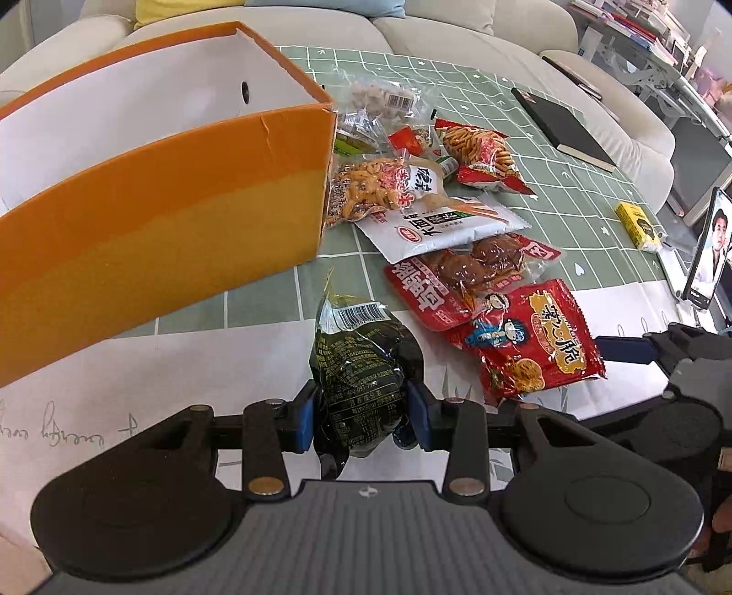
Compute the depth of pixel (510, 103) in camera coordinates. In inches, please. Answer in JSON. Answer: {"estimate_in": 18.5}
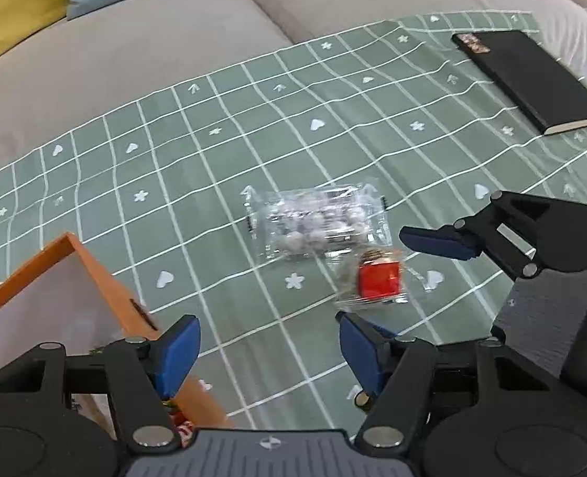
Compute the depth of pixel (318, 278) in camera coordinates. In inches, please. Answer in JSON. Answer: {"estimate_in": 11.7}
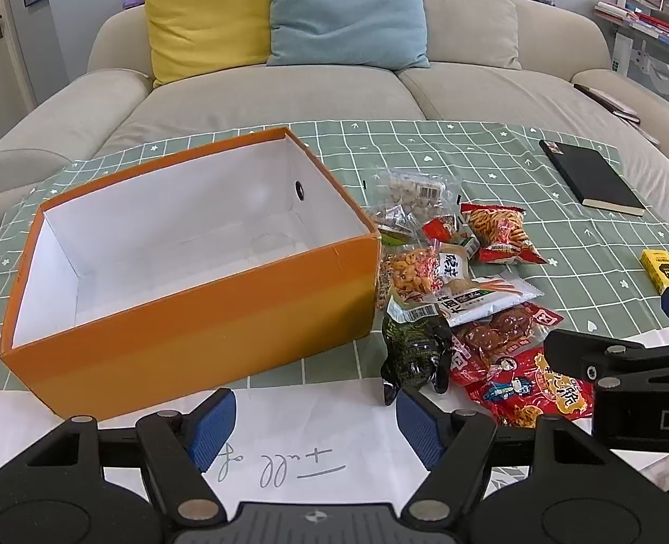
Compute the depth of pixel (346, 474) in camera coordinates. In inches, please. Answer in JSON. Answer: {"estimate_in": 10.5}
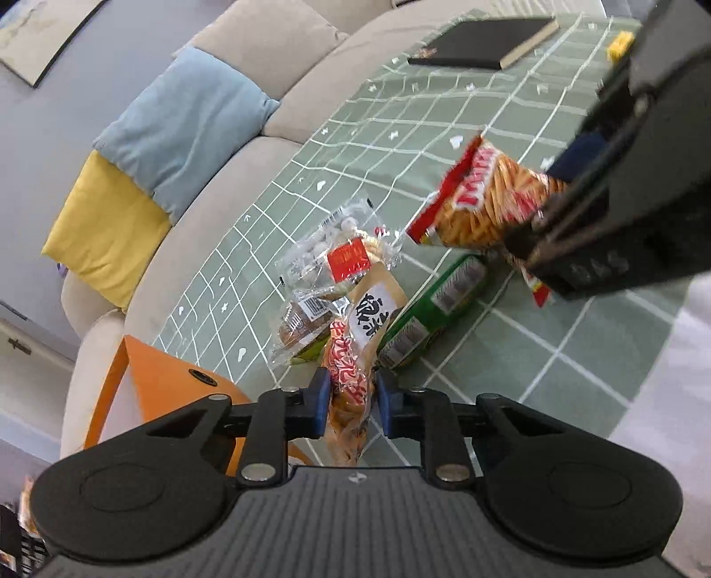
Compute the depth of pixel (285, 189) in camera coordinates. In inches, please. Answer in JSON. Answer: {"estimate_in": 18.1}
